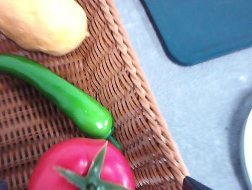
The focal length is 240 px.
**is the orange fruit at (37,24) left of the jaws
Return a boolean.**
True

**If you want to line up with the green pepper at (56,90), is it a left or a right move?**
Left

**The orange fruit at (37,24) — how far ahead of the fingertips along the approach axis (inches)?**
4.6 in

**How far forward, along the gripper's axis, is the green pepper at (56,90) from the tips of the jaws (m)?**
0.105 m

